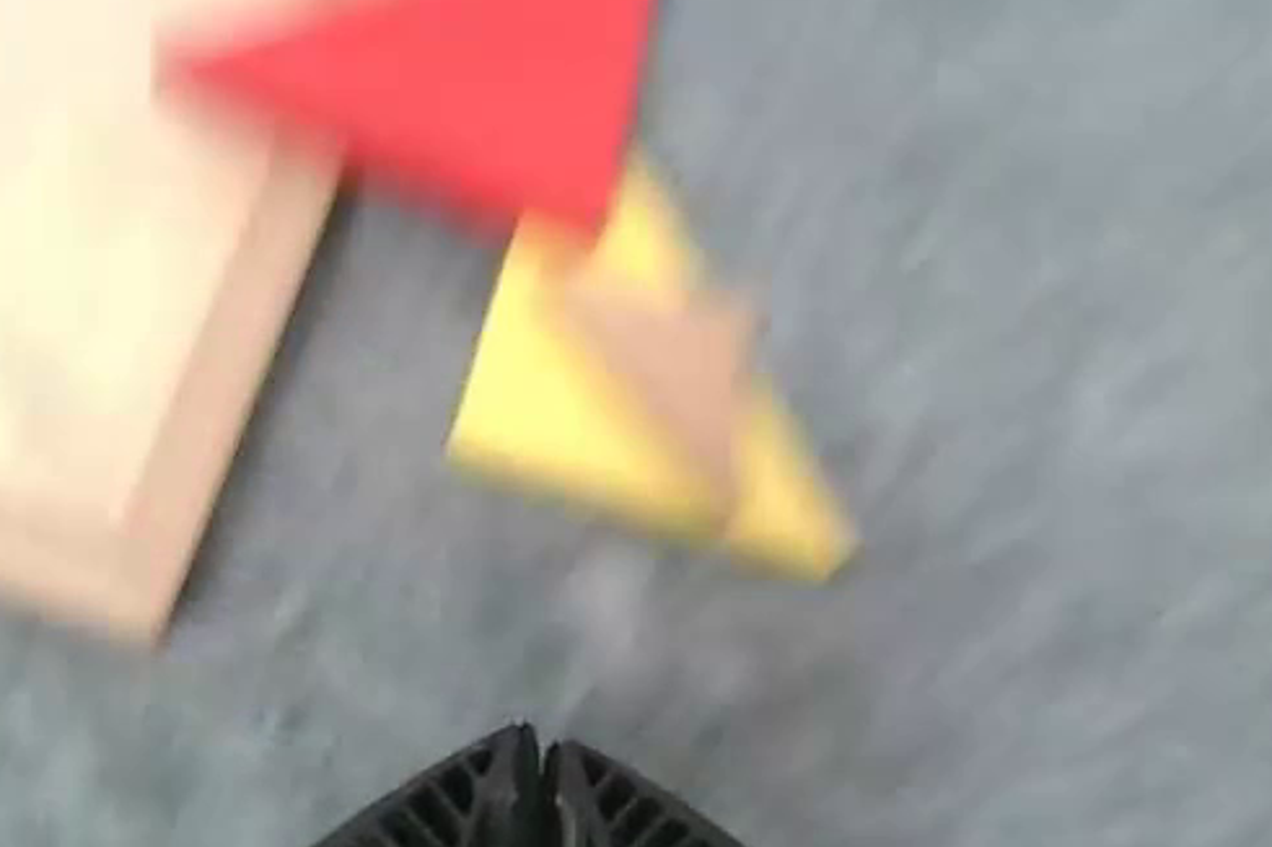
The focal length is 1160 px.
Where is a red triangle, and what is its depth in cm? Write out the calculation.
Position in the image: (477, 86)
Edge pixels: (243, 38), (633, 97)
Span in pixels = sqrt((633 - 243)**2 + (97 - 38)**2) = 394 px
Actual span ~ 6.1 cm
Distance from the camera = focal length * actual span / span in pixels = 1160 * 6.1 / 394 = 18.0 cm
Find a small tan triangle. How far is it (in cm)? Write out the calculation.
Position in the image: (685, 353)
Edge pixels: (637, 401), (746, 308)
Span in pixels = sqrt((746 - 637)**2 + (401 - 308)**2) = 143 px
Actual span ~ 2.4 cm
Distance from the camera = focal length * actual span / span in pixels = 1160 * 2.4 / 143 = 19.5 cm
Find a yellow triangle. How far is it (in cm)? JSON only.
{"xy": [545, 418], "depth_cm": 17.9}
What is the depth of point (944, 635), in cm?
20.5
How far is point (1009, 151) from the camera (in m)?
0.232
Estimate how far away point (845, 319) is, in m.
0.212
